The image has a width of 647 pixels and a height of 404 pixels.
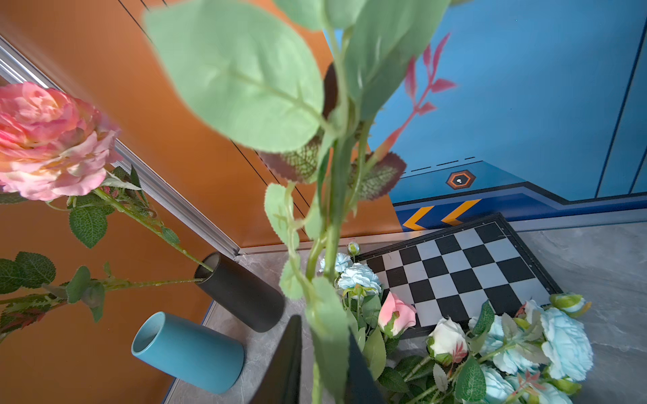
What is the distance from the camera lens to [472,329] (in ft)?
1.076

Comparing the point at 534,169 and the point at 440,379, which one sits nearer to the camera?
the point at 440,379

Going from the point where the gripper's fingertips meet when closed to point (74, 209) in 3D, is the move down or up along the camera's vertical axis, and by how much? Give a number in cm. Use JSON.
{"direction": "up", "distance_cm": 3.9}

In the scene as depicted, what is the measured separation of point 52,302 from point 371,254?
1.575 ft

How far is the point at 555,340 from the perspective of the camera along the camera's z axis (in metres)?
0.249

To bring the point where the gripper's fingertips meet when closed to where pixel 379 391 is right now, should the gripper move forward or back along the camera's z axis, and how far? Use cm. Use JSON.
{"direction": "back", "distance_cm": 3.7}

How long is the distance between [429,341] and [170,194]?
0.735 meters

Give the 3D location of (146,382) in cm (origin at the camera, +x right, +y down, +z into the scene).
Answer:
(-43.7, 44.5, 58.2)

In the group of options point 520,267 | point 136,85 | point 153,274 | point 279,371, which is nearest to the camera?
point 279,371

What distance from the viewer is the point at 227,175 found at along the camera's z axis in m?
0.586

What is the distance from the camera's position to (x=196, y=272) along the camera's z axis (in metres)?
0.470

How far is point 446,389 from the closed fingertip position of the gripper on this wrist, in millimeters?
332

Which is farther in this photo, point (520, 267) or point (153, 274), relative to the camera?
point (153, 274)

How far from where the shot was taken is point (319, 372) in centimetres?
7.1

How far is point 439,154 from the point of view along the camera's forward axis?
15.85 inches

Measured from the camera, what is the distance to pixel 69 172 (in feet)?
0.541

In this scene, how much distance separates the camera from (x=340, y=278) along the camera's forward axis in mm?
444

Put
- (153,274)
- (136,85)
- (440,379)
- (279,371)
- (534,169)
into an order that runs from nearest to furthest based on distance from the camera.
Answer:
1. (279,371)
2. (440,379)
3. (534,169)
4. (136,85)
5. (153,274)

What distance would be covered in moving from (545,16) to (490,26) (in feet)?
0.171

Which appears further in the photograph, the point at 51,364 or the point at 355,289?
the point at 51,364

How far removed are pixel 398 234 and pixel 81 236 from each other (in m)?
0.557

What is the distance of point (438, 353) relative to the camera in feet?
1.077

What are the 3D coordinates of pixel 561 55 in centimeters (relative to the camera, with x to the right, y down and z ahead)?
(29.9, -16.1, 27.5)

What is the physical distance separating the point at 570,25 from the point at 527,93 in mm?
72

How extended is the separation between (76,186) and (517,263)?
21.56 inches

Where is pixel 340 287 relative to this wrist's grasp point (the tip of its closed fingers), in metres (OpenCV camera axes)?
(0.047, 0.117, 0.355)

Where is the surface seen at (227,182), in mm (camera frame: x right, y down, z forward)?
(-236, -37, 604)
